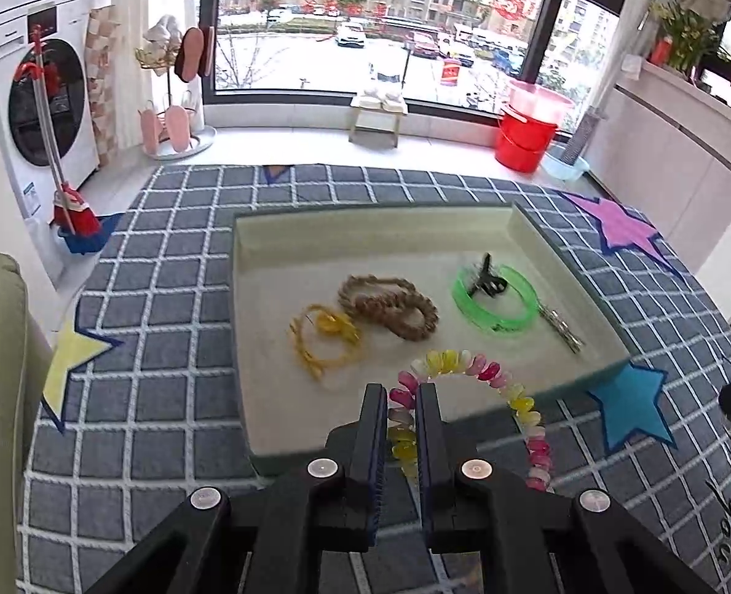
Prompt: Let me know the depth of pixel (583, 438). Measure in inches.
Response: The depth is 9.0 in.

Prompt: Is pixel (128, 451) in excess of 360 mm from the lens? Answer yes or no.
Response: No

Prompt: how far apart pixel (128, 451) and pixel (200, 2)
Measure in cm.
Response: Estimated: 201.5 cm.

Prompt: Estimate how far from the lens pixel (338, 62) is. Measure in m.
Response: Roughly 1.717 m.

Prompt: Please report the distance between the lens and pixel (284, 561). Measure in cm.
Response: 5.3 cm.

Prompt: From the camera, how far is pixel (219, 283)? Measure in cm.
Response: Close to 29.4 cm.

